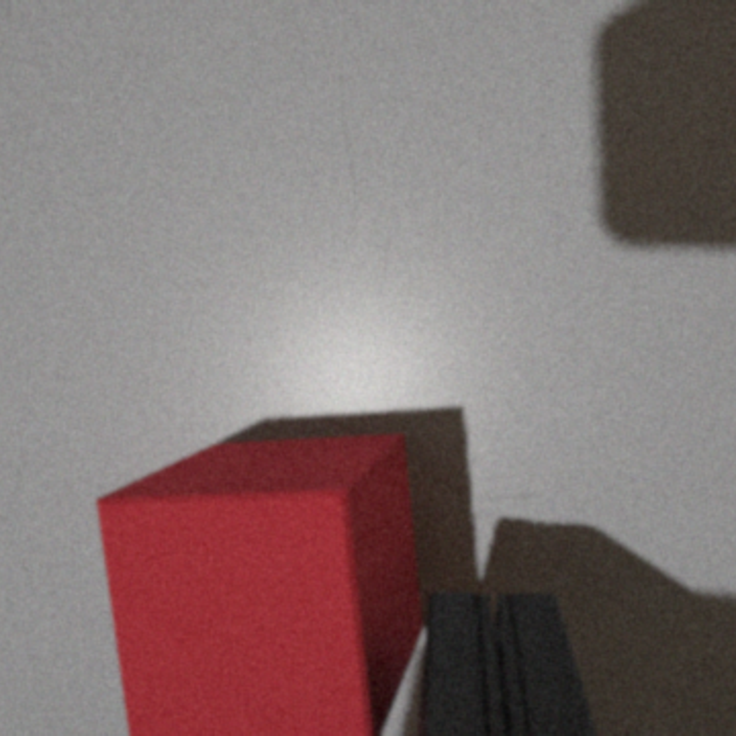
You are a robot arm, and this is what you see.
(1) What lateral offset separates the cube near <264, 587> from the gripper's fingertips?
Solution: 0.027 metres to the left.
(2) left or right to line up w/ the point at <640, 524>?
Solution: Right.
